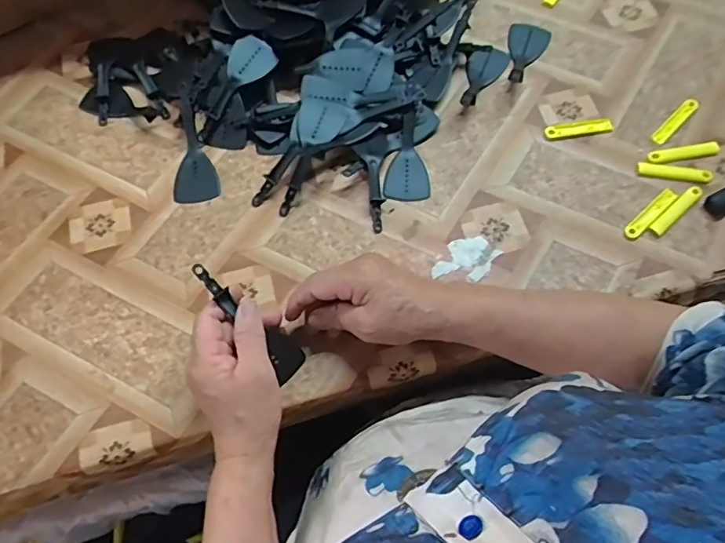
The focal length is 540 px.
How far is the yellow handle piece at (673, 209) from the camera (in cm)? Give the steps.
Endpoints: (699, 187), (652, 234)
Real size ≈ 6.7 cm
Apparent size = √((699 - 652)² + (234 - 187)²) = 66 px
Distance from the camera = focal length · real size / apparent size = 540 · 6.7 / 66 = 54.8 cm
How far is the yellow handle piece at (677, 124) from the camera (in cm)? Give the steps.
Endpoints: (696, 99), (654, 143)
Real size ≈ 6.6 cm
Apparent size = √((696 - 654)² + (143 - 99)²) = 61 px
Distance from the camera = focal length · real size / apparent size = 540 · 6.6 / 61 = 58.4 cm
